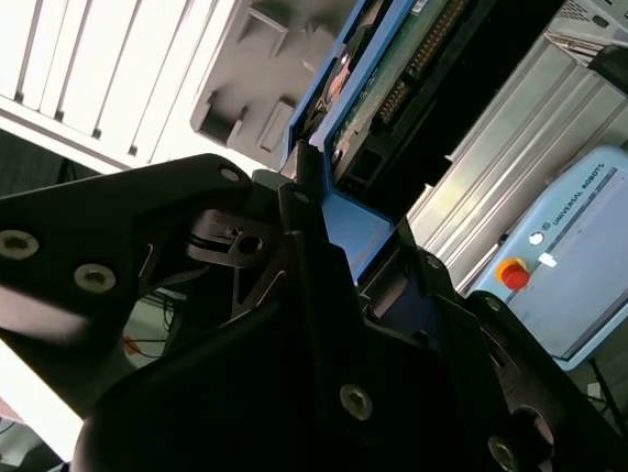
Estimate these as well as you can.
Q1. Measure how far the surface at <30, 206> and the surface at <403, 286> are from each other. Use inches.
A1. 3.6 in

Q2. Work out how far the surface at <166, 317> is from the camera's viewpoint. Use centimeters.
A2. 141.2 cm

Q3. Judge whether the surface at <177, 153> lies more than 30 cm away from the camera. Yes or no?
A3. Yes

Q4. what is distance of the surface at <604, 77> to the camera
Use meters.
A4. 0.308 m

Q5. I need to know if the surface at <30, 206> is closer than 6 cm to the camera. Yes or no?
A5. No

